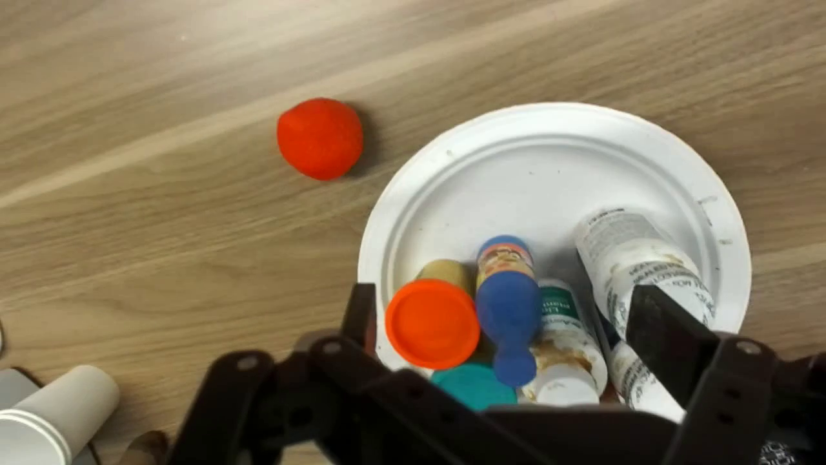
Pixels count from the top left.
Q: Tapping the bottle at [508, 301] on its right side as the camera sees it: will that move the bottle at [508, 301] away from the orange ball?
a. no b. yes
A: a.
Q: With zero at the image's left edge, would a horizontal ruler reading at the orange ball exceed one at the bottle at [508, 301]?
a. no b. yes
A: a.
Q: In pixel coordinates with the origin at the top-left and y increasing downward, which has the larger y value: the orange ball or the bottle at [508, 301]?
a. the bottle b. the orange ball
A: a.
